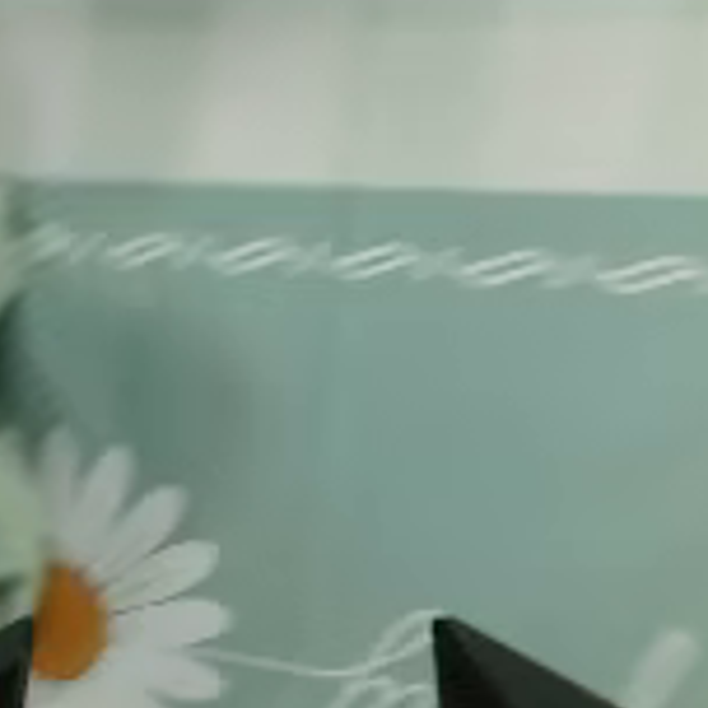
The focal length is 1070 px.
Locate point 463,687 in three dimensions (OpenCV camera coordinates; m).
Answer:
(0.018, 0.055, 0.177)

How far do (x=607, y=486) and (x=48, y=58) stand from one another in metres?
0.20

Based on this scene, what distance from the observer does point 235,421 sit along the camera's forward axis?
0.32 meters

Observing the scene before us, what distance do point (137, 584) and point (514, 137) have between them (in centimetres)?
17.1

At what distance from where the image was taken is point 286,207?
1.015 feet

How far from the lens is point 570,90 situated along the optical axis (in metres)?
0.29

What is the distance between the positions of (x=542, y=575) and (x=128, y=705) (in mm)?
136

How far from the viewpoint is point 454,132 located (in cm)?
29.7

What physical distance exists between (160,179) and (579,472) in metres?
0.15

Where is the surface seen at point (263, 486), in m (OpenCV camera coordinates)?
(-0.027, 0.039, 0.313)

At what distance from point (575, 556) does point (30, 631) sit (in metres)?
0.16

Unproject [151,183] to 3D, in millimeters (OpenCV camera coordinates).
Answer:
(-60, -51, 319)

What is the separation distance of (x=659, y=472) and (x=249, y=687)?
0.13 m

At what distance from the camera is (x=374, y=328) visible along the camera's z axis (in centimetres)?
30.4

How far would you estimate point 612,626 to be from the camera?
29.2cm

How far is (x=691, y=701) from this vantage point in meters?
0.29

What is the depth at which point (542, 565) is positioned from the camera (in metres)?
0.29

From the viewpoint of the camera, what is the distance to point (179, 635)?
1.054 ft
